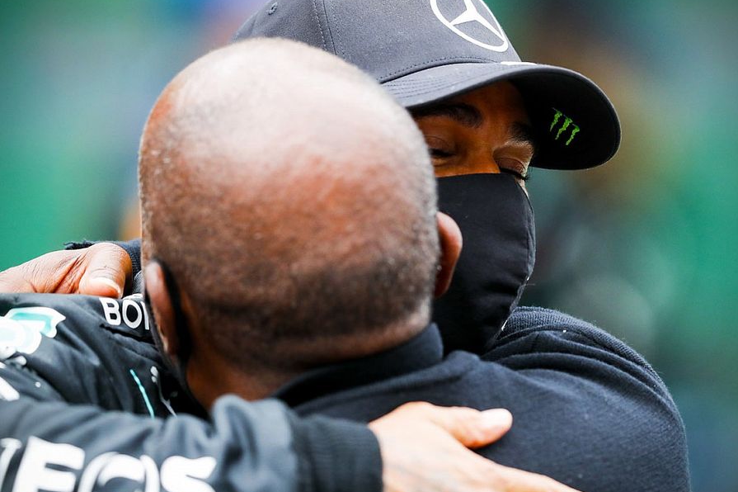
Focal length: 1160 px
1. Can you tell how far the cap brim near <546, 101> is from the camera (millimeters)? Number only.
748
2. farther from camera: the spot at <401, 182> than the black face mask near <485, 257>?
nope
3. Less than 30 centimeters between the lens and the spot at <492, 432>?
nope
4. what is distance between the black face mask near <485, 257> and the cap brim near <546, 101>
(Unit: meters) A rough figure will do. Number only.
0.13
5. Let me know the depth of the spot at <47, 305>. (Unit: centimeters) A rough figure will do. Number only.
64
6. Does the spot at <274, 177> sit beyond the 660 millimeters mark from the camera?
nope
